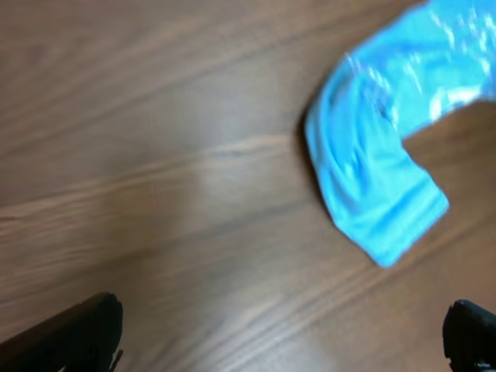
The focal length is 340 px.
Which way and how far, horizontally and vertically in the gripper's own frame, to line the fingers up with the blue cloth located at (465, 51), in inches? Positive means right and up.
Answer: 7.6, 1.8
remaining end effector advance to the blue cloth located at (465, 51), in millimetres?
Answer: 322
